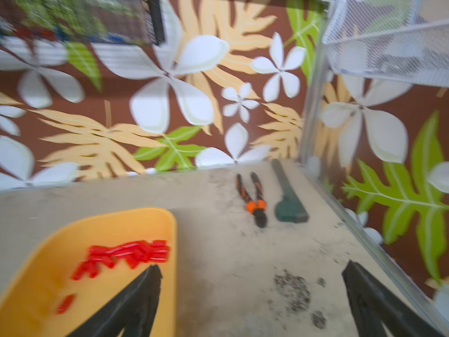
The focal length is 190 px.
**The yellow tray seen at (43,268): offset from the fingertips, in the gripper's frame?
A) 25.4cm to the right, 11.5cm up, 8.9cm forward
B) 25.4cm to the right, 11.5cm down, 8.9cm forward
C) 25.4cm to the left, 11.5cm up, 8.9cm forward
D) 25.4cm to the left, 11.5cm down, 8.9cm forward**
D)

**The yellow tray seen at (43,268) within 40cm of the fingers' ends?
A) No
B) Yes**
B)

